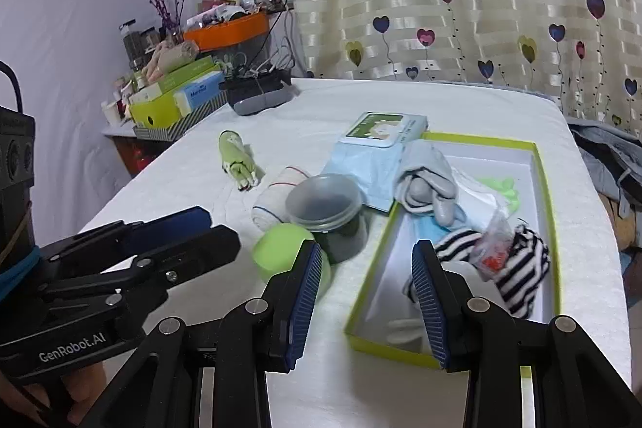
If I want to set a napkin beside the green glove at (237, 164) on the side away from the grey glove at (426, 186), which side of the green glove at (237, 164) is that in the image, left or right? Answer: left
If a robot told to pick up whichever of the grey glove at (426, 186) or the green glove at (237, 164) is on the left grabbed the wrong one, which did it grab? Answer: the grey glove
Should the photographer's focus distance for the green glove at (237, 164) be set nearer or farther compared with that for the grey glove at (426, 186)? Answer: farther
Suppose a depth sensor read the green glove at (237, 164) as exactly as far away as the grey glove at (426, 186), and the reading for the grey glove at (426, 186) was accurate. Was the reading for the green glove at (237, 164) too high or too low? Answer: too low
